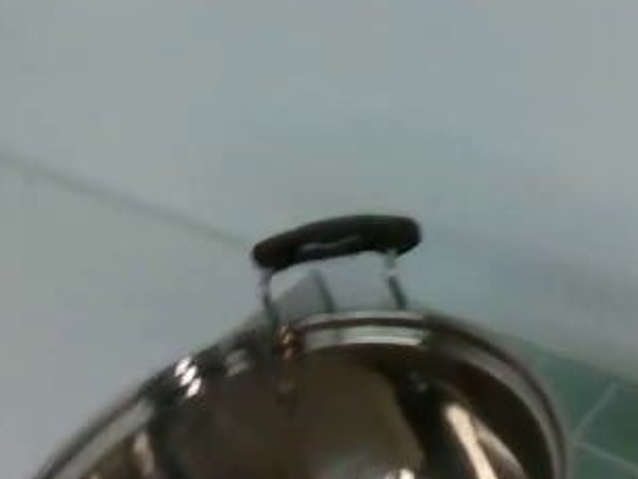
Operator: How far is the spot at pixel 49,132 from where the picture was taken? A rough figure will do. Use a full sentence.
Robot: Seen from the camera, the spot at pixel 49,132 lies at a depth of 101 centimeters.
Operator: How far is the spot at pixel 160,438 from where the picture was taken? A rough figure will do. Use a full sentence.
Robot: Seen from the camera, the spot at pixel 160,438 lies at a depth of 57 centimeters.
Operator: How far is the spot at pixel 65,84 from where the picture was taken? A rough figure will do. Use a full sentence.
Robot: Seen from the camera, the spot at pixel 65,84 lies at a depth of 94 centimeters.
